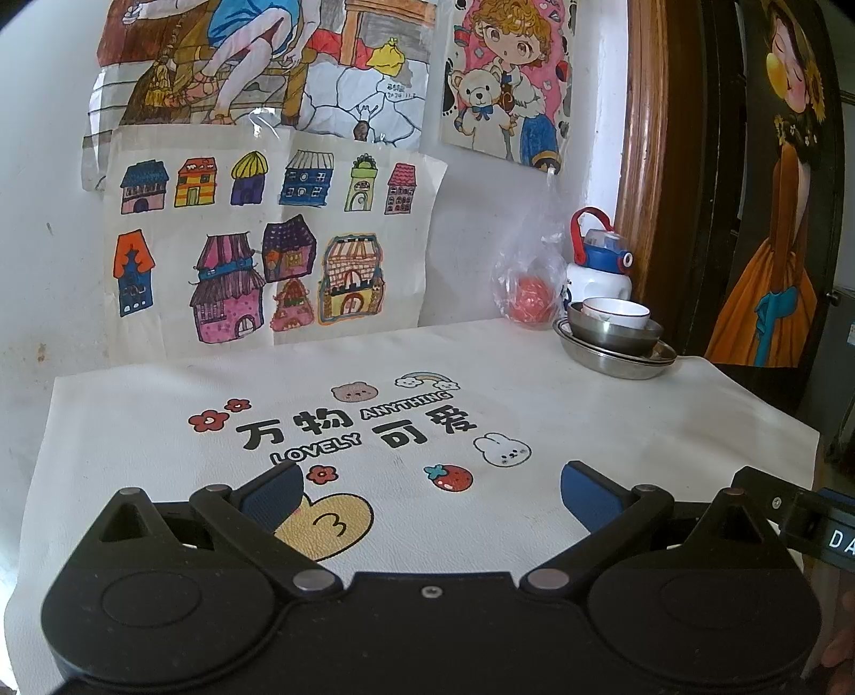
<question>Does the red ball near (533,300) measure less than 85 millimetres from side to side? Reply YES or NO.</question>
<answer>YES</answer>
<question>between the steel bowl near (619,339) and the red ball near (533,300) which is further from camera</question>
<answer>Between the steel bowl near (619,339) and the red ball near (533,300), the one lying at greater depth is the red ball.</answer>
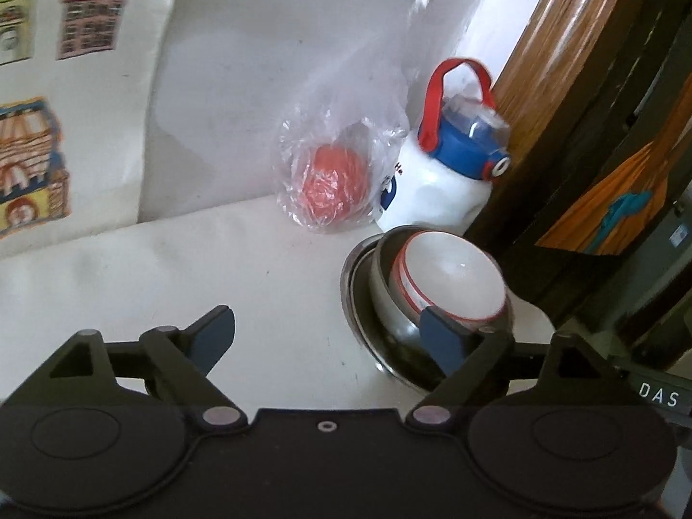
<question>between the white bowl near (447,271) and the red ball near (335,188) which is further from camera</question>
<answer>Between the white bowl near (447,271) and the red ball near (335,188), the one lying at greater depth is the red ball.</answer>
